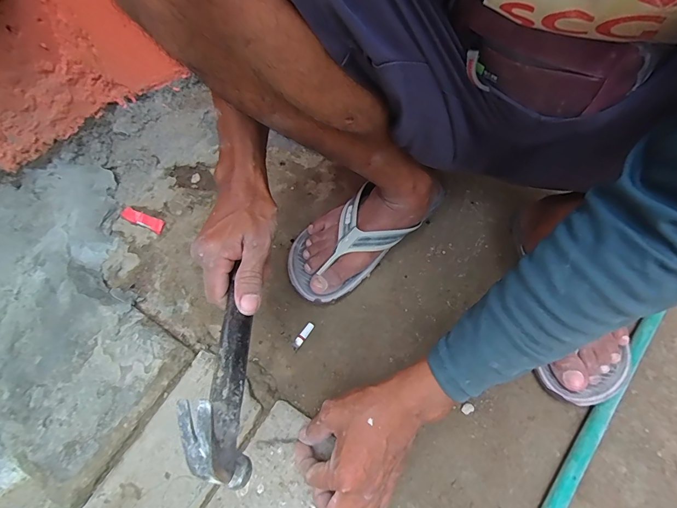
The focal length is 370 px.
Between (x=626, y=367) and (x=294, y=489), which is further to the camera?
(x=626, y=367)

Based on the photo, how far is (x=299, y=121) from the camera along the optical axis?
30.9 centimetres

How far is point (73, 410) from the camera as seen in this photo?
410 mm

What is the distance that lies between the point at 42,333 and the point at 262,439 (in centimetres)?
31.0

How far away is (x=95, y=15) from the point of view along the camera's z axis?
543 mm

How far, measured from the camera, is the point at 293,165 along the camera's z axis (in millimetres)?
626

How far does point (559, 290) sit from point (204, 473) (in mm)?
279

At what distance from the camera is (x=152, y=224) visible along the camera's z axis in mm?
556

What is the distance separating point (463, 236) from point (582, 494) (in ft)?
1.070

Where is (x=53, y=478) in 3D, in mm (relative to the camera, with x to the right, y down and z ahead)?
(-295, 233, 382)

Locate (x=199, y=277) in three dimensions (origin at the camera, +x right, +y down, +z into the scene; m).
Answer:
(-0.195, 0.033, 0.516)

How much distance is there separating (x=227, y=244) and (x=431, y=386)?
212 mm

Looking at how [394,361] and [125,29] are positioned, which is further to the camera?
[125,29]

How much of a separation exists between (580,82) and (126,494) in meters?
0.560

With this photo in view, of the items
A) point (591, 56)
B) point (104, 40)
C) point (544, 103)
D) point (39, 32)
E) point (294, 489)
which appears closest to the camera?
point (591, 56)

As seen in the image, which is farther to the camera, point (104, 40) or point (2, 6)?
point (104, 40)

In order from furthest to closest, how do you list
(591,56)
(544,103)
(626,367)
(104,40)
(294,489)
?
(104,40), (626,367), (294,489), (544,103), (591,56)

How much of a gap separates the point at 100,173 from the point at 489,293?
59.7 centimetres

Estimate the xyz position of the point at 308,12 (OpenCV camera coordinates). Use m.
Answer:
(-0.018, -0.144, 0.221)

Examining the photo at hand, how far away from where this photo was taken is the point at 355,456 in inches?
12.23

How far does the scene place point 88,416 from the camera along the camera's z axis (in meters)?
0.405

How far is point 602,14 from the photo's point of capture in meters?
0.222

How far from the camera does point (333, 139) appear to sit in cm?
34.9
